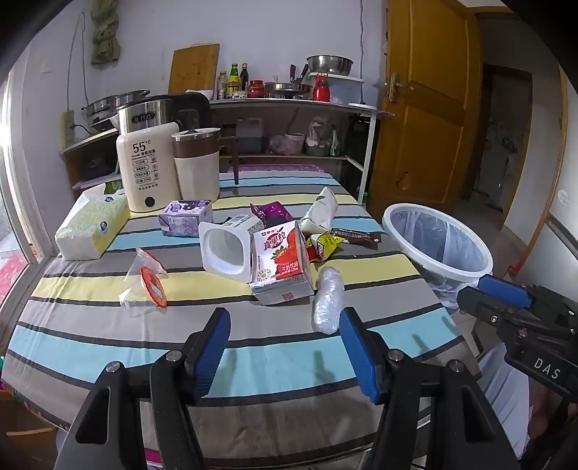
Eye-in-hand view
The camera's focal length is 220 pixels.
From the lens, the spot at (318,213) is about 28.6 cm away.
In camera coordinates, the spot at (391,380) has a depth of 6.4 cm.
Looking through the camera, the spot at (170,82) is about 94.5 cm away.
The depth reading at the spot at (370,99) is 118.5 cm.
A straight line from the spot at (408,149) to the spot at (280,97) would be 81.1 cm long.
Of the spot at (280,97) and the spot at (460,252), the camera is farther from the spot at (280,97).
